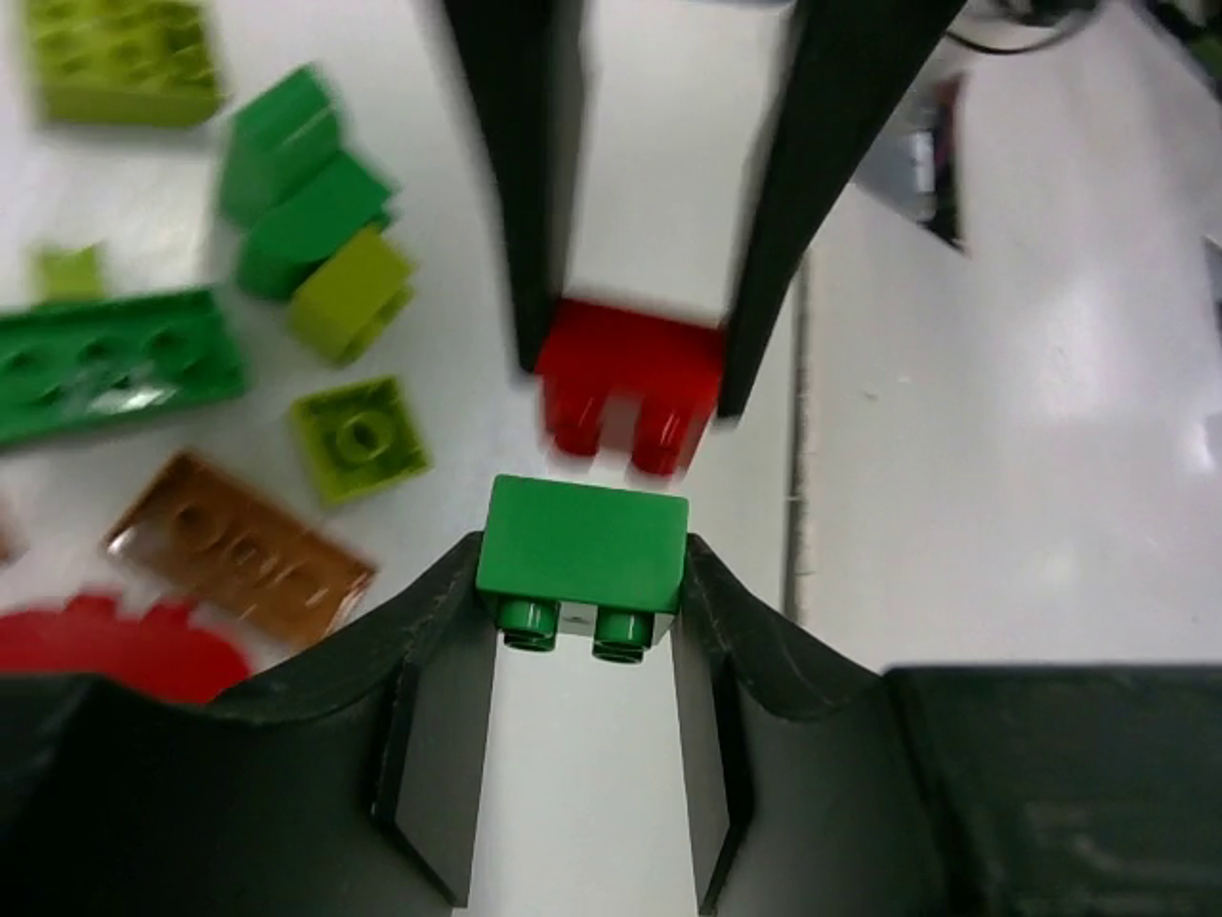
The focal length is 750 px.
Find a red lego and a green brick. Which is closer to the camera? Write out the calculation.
Red lego: pixel (631, 377), depth ≈ 13.0 cm
Green brick: pixel (83, 363), depth ≈ 19.5 cm
Compare the depths: 13.0 < 19.5
Answer: red lego
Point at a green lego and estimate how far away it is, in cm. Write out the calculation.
Position in the image: (358, 438)
Endpoints: (306, 457), (411, 416)
Size in the image = sqrt((411 - 306)^2 + (457 - 416)^2) = 113 px
True size ≈ 3.2 cm
Depth = focal length * true size / size in the image = 750 * 3.2 / 113 = 21.2 cm
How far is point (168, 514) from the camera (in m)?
0.199
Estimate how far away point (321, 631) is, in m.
0.212
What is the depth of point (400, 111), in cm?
27.1
